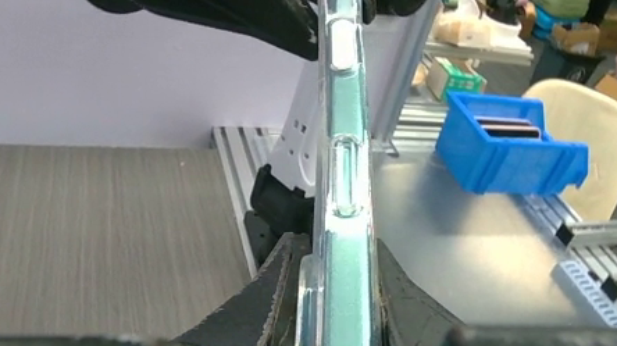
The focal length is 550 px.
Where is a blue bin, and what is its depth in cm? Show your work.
Pixel: (487, 164)
Edges: (438, 140), (588, 153)
Size in pixels = √((588 - 438)² + (153 - 140)²) = 151 px
Real size ≈ 24.7 cm
Depth = focal length × real size / size in pixels = 550 × 24.7 / 151 = 90.0 cm
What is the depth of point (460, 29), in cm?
135.6
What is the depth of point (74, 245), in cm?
61.4
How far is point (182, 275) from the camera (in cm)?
61.9
